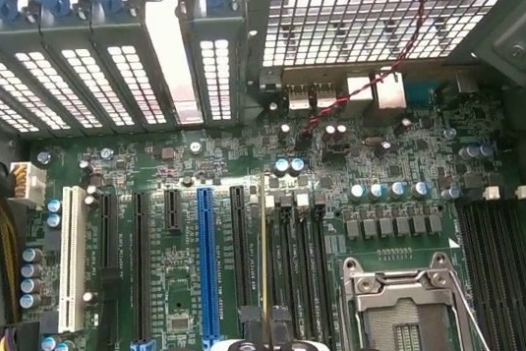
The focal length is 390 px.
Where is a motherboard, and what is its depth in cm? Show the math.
Pixel: (165, 232)
Opposite edges: (27, 243), (461, 236)
Apparent span = √((461 − 27)² + (243 − 236)²) = 434 px
True span ≈ 27.7 cm
Distance = focal length × true span / apparent span = 390 × 27.7 / 434 = 24.9 cm
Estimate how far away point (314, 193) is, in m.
0.252
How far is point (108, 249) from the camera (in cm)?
23.5
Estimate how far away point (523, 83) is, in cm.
21.7
